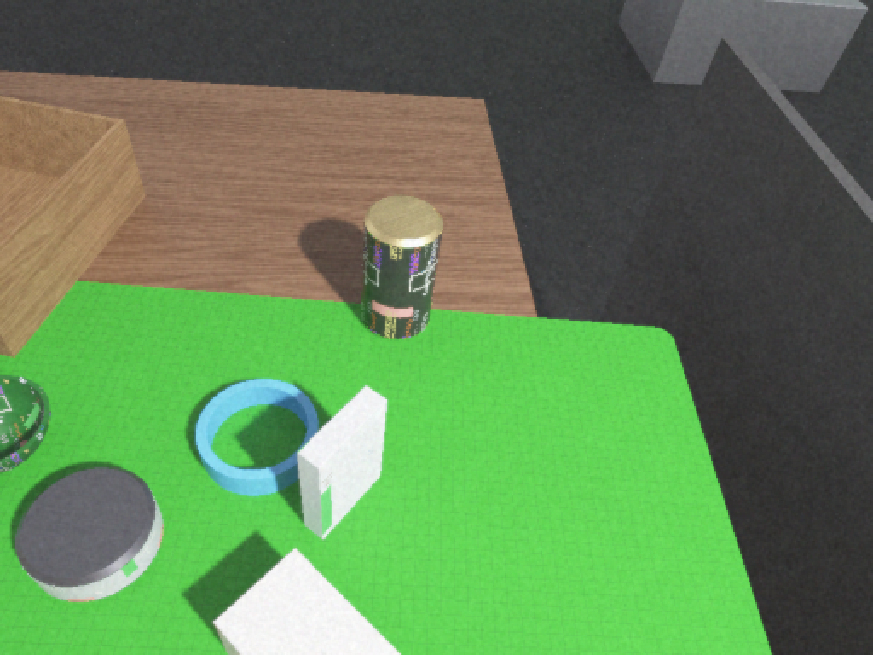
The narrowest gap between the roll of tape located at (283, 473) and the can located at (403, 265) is 0.101 meters.
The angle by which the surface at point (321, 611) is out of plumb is 90 degrees.
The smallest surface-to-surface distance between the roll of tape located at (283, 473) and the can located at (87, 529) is 0.041 meters.
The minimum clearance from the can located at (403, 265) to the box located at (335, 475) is 0.130 meters.
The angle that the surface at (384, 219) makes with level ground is 0 degrees.
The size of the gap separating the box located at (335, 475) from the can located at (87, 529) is 0.098 meters.
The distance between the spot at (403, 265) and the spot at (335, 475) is 0.187 meters.
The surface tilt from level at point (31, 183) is 1 degree.
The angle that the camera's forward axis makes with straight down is 42 degrees.
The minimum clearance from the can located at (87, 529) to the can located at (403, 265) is 0.232 meters.
